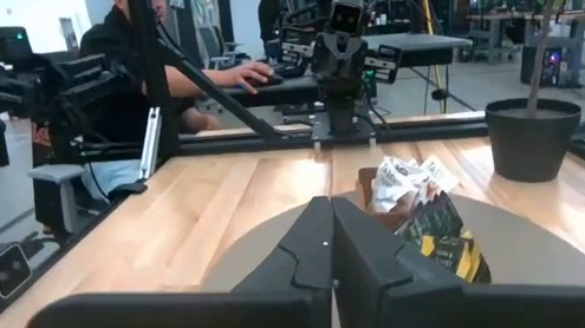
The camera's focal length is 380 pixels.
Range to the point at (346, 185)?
588 millimeters
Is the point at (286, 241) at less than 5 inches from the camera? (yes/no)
Yes
